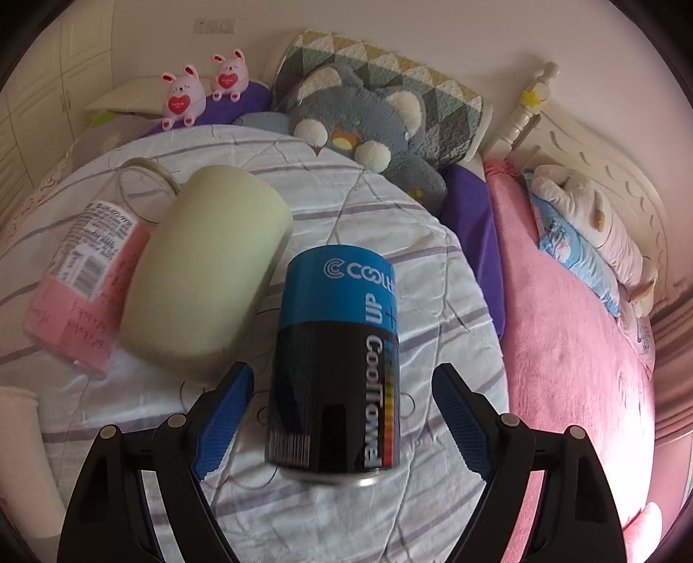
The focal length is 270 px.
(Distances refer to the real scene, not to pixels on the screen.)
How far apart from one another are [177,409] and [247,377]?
0.218 ft

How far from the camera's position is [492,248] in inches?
20.46

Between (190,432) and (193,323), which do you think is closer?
(190,432)

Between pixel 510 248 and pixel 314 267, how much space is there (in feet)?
2.062

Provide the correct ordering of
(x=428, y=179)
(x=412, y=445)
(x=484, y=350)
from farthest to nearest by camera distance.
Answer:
(x=428, y=179)
(x=484, y=350)
(x=412, y=445)

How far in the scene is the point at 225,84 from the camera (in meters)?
0.517

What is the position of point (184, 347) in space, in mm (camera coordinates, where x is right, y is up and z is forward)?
(-68, -22, 100)

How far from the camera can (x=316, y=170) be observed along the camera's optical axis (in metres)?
0.252

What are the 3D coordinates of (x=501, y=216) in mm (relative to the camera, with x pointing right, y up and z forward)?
(454, 228, 632)

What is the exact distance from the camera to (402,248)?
0.744 feet

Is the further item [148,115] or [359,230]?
[148,115]

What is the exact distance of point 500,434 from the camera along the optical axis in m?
0.064

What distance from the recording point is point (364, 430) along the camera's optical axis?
95 mm

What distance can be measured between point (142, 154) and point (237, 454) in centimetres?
30.9

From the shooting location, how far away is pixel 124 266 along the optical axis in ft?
0.366

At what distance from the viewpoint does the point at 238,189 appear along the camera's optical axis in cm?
12.1

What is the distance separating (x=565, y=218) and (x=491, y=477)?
0.975 m

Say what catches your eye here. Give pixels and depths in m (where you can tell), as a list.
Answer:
- pale green matte tumbler (203, 277): 0.109 m
- blue-and-black printed can (335, 359): 0.107 m
- pink label (82, 277)
